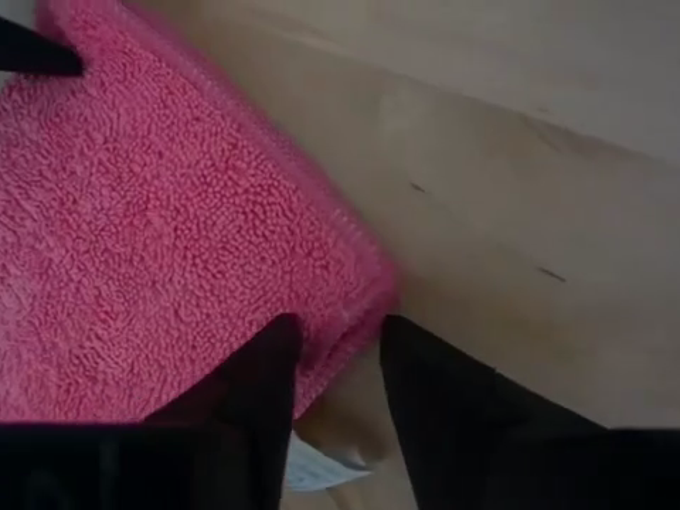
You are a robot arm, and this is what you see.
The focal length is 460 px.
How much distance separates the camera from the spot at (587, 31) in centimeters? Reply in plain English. 10.6 cm.
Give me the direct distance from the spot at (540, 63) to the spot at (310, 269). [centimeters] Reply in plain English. They're about 7.1 cm apart.
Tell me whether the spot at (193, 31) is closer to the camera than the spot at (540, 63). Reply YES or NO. NO
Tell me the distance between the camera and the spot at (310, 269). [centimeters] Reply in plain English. Roughly 11.2 cm.
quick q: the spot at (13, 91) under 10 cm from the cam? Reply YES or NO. NO
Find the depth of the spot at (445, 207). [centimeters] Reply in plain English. Estimated at 11.0 cm.
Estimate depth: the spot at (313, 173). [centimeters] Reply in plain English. The depth is 11.8 cm.
